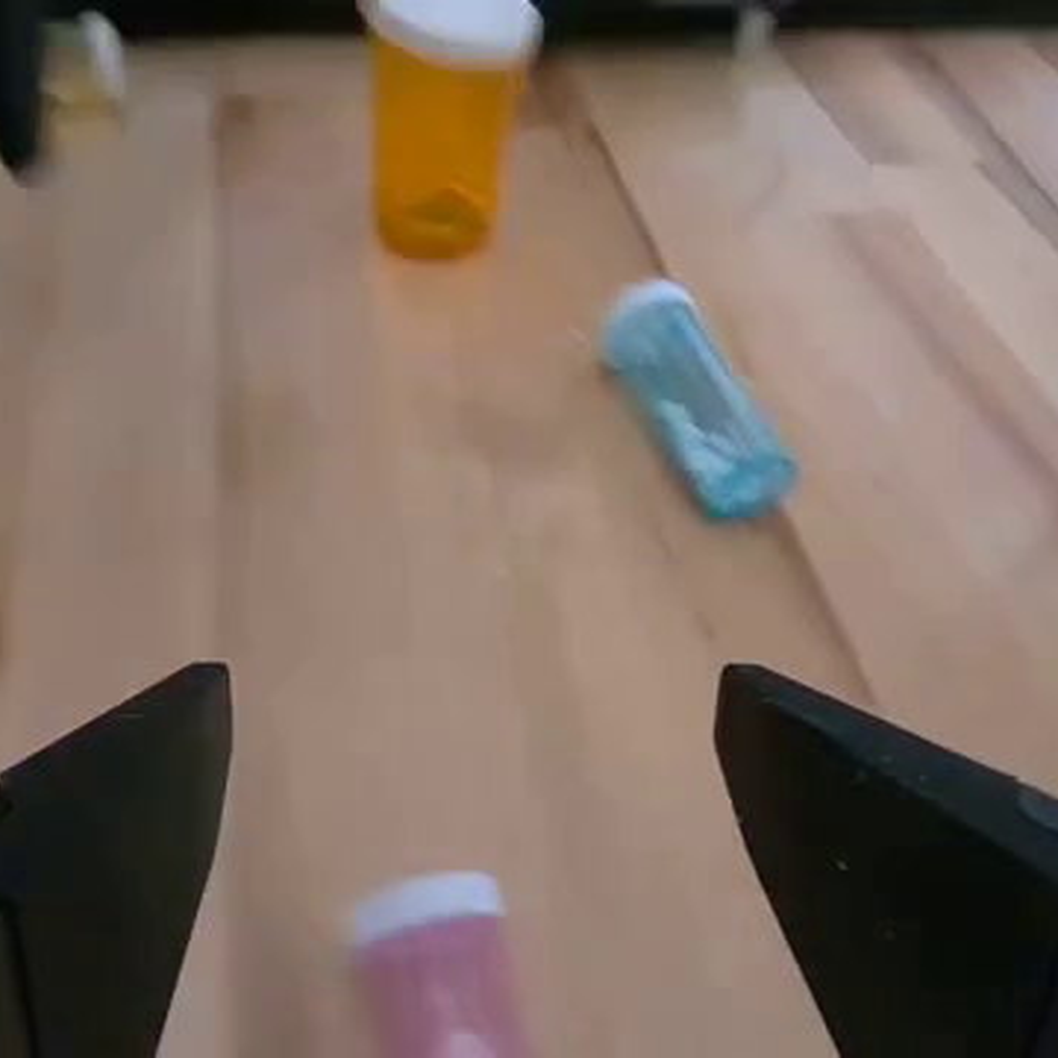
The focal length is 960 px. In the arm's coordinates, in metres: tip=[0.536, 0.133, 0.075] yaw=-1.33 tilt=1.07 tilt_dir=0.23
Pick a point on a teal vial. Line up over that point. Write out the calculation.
Teal vial: pixel (697, 398)
Where the gripper would land: (455, 877)
Error right in the image ≈ 0.066 m
Error up in the image ≈ 0.125 m
Image right, in the arm's axes = (cos(yaw), sin(yaw)) = (cos(-1.33), sin(-1.33)) = (0.238, -0.971)
Image up, in the arm's axes = (-sin(yaw), cos(yaw)) = (0.971, 0.238)
Move = error right × image right + error up × image up = 0.066 × (0.238, -0.971) + 0.125 × (0.971, 0.238) = (0.137, -0.034) m
New position = tip + move = (0.536, 0.133) + (0.137, -0.034) = (0.673, 0.099) m
Distance to move = √(0.137² + (-0.034)²) = 0.141 m
Lined up before the move (within 0.02 m)? 0.141 ≥ 0.02, so no
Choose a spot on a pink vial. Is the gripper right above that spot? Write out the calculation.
Pink vial: pixel (433, 956)
Where the gripper would land: (455, 877)
Error right in the image ≈ -0.003 m
Error up in the image ≈ -0.009 m
Image right, in the arm's axes = (cos(yaw), sin(yaw)) = (cos(-1.33), sin(-1.33)) = (0.238, -0.971)
Image up, in the arm's axes = (-sin(yaw), cos(yaw)) = (0.971, 0.238)
Move = error right × image right + error up × image up = -0.003 × (0.238, -0.971) + (-0.009) × (0.971, 0.238) = (-0.009, 0.001) m
New position = tip + move = (0.536, 0.133) + (-0.009, 0.001) = (0.527, 0.134) m
Distance to move = √((-0.009)² + 0.001²) = 0.009 m
Lined up (within 0.02 m)? 0.009 < 0.02, so yes
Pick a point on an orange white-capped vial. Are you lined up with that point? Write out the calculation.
Orange white-capped vial: pixel (448, 119)
Where the gripper would land: (455, 877)
Error right in the image ≈ 0.003 m
Error up in the image ≈ 0.200 m
Image right, in the arm's axes = (cos(yaw), sin(yaw)) = (cos(-1.33), sin(-1.33)) = (0.238, -0.971)
Image up, in the arm's axes = (-sin(yaw), cos(yaw)) = (0.971, 0.238)
Move = error right × image right + error up × image up = 0.003 × (0.238, -0.971) + 0.200 × (0.971, 0.238) = (0.195, 0.045) m
New position = tip + move = (0.536, 0.133) + (0.195, 0.045) = (0.731, 0.178) m
Distance to move = √(0.195² + 0.045²) = 0.200 m
Lined up (within 0.02 m)? 0.200 ≥ 0.02, so no
